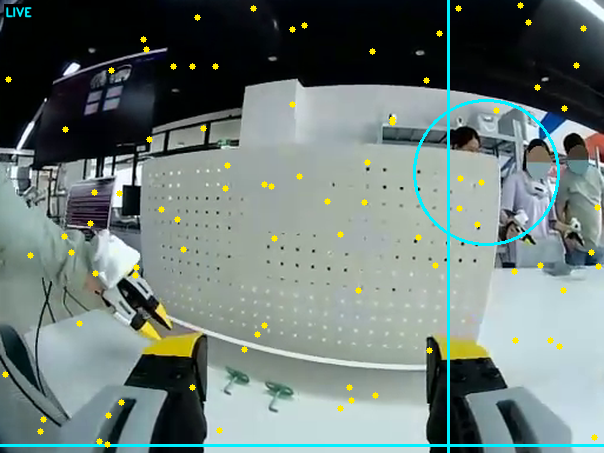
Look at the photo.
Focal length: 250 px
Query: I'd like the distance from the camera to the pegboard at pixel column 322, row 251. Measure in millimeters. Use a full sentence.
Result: By my estimate, the pegboard at pixel column 322, row 251 is 382 mm from the camera.
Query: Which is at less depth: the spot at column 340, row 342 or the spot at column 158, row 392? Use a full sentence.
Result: Of the spot at column 340, row 342 and the spot at column 158, row 392, the shallower in depth is the spot at column 158, row 392.
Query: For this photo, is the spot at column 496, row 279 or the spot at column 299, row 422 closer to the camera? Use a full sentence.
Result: Between the spot at column 496, row 279 and the spot at column 299, row 422, the one more in the foreground is the spot at column 299, row 422.
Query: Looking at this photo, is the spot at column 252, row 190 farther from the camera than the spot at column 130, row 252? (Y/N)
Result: Y
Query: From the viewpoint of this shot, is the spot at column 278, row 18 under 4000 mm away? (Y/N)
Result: Y
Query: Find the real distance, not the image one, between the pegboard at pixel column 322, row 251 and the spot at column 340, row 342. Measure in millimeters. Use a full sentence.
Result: The distance from the pegboard at pixel column 322, row 251 to the spot at column 340, row 342 is 164 mm.
